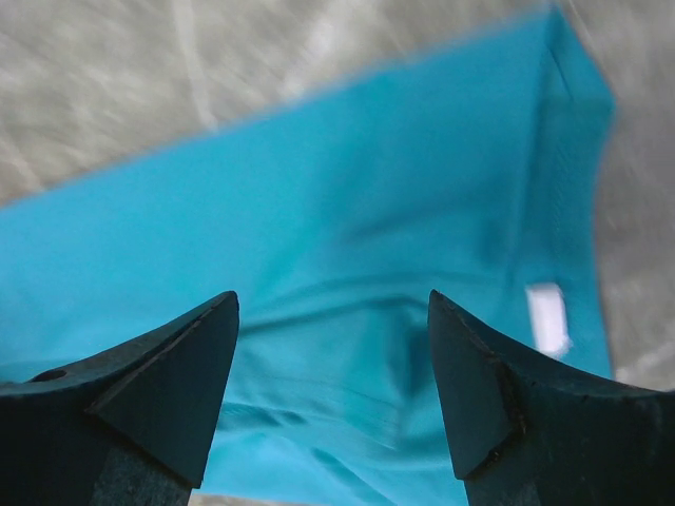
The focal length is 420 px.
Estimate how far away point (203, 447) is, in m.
0.11
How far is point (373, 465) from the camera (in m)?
0.20
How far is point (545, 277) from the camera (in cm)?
16.3
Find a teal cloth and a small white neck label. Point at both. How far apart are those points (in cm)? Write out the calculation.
Teal cloth: pixel (439, 173), depth ~ 16.1 cm
Small white neck label: pixel (546, 315), depth ~ 16.4 cm
Difference across the image ~ 7.1 cm
Depth difference = 16.4 - 16.1 = 0.3 cm
Straight-line distance = sqrt(difference across the image**2 + depth difference**2) = sqrt(7.1**2 + 0.3**2) = 7.1 cm
